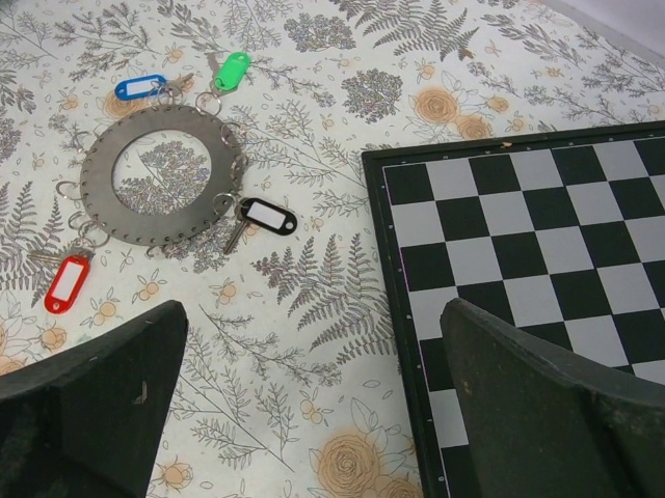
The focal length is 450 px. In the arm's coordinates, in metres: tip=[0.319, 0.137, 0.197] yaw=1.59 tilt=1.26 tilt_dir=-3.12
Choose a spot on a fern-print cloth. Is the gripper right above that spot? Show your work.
Fern-print cloth: at (380, 73)
Where the gripper would land: (318, 379)
Gap right in the picture ≈ 0.060 m
Gap up in the picture ≈ 0.284 m
Picture right, in the arm's axes = (cos(yaw), sin(yaw)) = (cos(1.59), sin(1.59)) = (-0.019, 1.000)
Picture up, in the arm's axes = (-sin(yaw), cos(yaw)) = (-1.000, -0.019)
Move = gap right × picture right + gap up × picture up = 0.060 × (-0.019, 1.000) + 0.284 × (-1.000, -0.019) = (-0.285, 0.055) m
Target = tip + move = (0.319, 0.137) + (-0.285, 0.055) = (0.034, 0.192) m
Length of the move = √((-0.285)² + 0.055²) = 0.290 m
Lined up (within 0.02 m)? 0.290 ≥ 0.02, so no
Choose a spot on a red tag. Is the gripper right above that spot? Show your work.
Red tag: at (71, 275)
Where the gripper would land: (318, 379)
Gap right in the picture ≈ -0.196 m
Gap up in the picture ≈ 0.079 m
Picture right, in the arm's axes = (cos(yaw), sin(yaw)) = (cos(1.59), sin(1.59)) = (-0.019, 1.000)
Picture up, in the arm's axes = (-sin(yaw), cos(yaw)) = (-1.000, -0.019)
Move = gap right × picture right + gap up × picture up = -0.196 × (-0.019, 1.000) + 0.079 × (-1.000, -0.019) = (-0.075, -0.198) m
Target = tip + move = (0.319, 0.137) + (-0.075, -0.198) = (0.244, -0.061) m
Length of the move = √((-0.075)² + (-0.198)²) = 0.212 m
Lined up (within 0.02 m)? 0.212 ≥ 0.02, so no
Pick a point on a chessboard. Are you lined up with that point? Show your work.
Chessboard: at (579, 228)
Where the gripper would land: (318, 379)
Gap right in the picture ≈ 0.203 m
Gap up in the picture ≈ 0.110 m
Picture right, in the arm's axes = (cos(yaw), sin(yaw)) = (cos(1.59), sin(1.59)) = (-0.019, 1.000)
Picture up, in the arm's axes = (-sin(yaw), cos(yaw)) = (-1.000, -0.019)
Move = gap right × picture right + gap up × picture up = 0.203 × (-0.019, 1.000) + 0.110 × (-1.000, -0.019) = (-0.114, 0.201) m
Target = tip + move = (0.319, 0.137) + (-0.114, 0.201) = (0.205, 0.338) m
Length of the move = √((-0.114)² + 0.201²) = 0.231 m
Lined up (within 0.02 m)? 0.231 ≥ 0.02, so no
